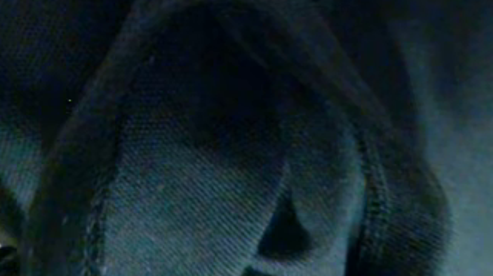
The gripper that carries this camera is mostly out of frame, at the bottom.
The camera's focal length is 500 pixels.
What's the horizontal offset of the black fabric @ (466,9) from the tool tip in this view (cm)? 4.6 cm to the right.
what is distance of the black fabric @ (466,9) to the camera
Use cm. About 11.4 cm.
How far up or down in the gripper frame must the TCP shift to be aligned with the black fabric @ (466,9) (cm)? 4.0 cm up.
